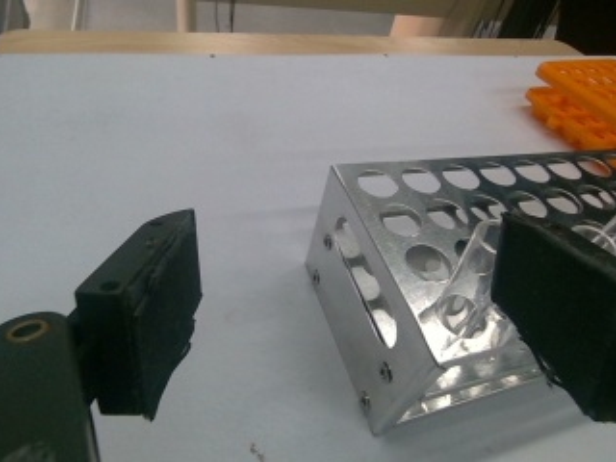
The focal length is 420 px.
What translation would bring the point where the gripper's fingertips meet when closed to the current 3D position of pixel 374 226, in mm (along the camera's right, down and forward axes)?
(18, -4, 60)

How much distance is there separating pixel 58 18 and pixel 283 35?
77.49 inches

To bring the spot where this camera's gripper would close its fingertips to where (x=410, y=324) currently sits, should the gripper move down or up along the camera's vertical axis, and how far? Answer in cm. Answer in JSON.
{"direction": "down", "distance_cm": 3.1}

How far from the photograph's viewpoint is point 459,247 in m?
0.173

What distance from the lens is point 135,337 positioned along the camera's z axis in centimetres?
6.6

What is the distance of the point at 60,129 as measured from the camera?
0.295m

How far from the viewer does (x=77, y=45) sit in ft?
1.365

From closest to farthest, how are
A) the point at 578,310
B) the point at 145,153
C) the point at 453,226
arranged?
the point at 578,310, the point at 453,226, the point at 145,153

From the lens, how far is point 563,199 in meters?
0.208

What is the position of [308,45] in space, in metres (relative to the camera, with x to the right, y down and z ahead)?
(0.001, -0.227, 0.510)

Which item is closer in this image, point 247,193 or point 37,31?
point 247,193

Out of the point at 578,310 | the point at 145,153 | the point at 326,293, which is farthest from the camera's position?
the point at 145,153

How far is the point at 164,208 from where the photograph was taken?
260mm

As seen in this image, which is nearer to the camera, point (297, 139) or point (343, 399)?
point (343, 399)

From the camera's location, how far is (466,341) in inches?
5.60

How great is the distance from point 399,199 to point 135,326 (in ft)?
0.460

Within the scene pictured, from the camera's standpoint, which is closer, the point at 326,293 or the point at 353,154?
the point at 326,293

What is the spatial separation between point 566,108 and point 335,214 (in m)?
0.344

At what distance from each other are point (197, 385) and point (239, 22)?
7.601ft

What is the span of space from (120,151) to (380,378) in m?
0.230

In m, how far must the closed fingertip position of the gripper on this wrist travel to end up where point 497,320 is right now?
0.076

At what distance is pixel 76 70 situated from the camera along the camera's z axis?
353 millimetres

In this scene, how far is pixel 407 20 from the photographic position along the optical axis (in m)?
2.120

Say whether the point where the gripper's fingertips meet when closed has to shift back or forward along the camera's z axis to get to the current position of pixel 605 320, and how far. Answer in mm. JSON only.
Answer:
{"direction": "back", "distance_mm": 42}

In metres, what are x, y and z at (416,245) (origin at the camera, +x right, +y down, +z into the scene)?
(0.043, 0.006, 0.167)

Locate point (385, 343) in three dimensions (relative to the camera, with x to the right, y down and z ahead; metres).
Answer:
(0.031, 0.045, 0.168)

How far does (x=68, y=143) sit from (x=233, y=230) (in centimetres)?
13.8
